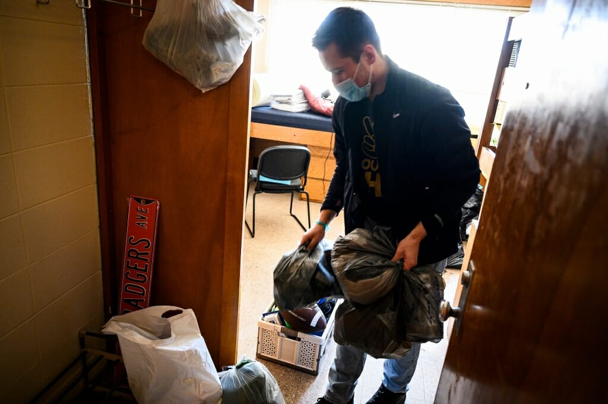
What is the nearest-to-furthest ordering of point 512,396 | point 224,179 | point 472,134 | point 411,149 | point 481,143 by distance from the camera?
point 512,396 → point 411,149 → point 224,179 → point 481,143 → point 472,134

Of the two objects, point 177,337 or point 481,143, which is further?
point 481,143

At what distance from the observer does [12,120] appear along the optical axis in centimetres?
119

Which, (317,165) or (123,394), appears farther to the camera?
(317,165)

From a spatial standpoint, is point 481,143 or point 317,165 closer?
point 481,143

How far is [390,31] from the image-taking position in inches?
181

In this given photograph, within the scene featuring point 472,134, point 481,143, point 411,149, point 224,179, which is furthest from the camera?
point 472,134

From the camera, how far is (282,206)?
4.07m

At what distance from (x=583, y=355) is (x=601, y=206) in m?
0.14

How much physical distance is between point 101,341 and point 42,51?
1.19 metres

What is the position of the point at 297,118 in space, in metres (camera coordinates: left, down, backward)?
(0.07, -0.83, -4.05)

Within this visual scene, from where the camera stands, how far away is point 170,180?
5.16 feet

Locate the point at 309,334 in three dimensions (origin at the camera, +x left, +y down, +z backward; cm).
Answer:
(-2, 60, -184)

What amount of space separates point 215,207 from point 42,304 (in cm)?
68

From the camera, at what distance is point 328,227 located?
5.07ft

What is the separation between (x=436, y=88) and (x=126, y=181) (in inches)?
47.5

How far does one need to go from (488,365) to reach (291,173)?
8.76ft

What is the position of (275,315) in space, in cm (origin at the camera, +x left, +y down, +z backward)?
(14, 54, -194)

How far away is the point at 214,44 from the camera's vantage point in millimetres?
1319

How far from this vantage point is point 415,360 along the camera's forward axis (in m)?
1.57

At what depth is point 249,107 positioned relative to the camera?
4.66ft

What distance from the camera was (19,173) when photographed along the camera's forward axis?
1.23 metres

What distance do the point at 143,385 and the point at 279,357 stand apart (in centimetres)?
71
